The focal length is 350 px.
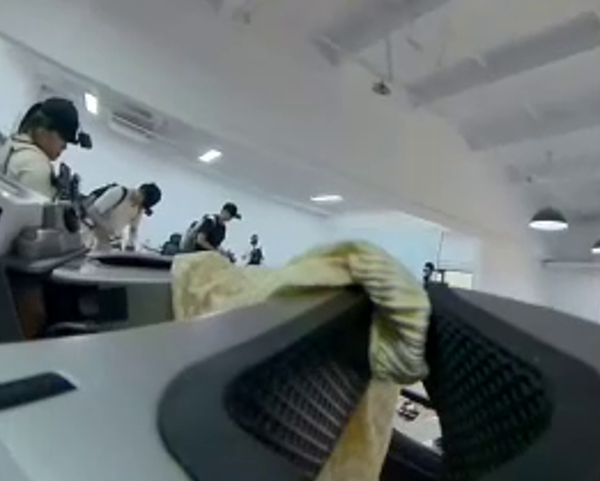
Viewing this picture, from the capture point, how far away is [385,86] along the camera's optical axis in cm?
311.2

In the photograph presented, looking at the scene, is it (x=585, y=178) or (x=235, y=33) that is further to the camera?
(x=585, y=178)

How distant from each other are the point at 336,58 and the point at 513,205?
4679 millimetres

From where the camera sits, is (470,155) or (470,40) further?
(470,155)

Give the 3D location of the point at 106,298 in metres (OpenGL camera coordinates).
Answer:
(-0.112, -0.037, -0.211)

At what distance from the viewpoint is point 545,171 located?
5236mm

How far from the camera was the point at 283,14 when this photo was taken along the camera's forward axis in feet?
11.53

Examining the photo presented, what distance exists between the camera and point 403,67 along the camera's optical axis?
4.06 metres

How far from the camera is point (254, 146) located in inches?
157.81

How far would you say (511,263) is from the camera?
20.561 feet

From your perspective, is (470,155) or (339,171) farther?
(470,155)

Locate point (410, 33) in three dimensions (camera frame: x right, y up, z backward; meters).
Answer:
(1.177, 2.313, -3.305)

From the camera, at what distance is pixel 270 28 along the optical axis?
372.7cm

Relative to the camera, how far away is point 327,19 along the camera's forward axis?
11.215 ft

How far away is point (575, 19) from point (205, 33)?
161.84 inches

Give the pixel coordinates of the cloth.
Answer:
[357, 433]

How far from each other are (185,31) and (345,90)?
6.981 feet

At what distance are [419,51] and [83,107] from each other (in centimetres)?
671.5
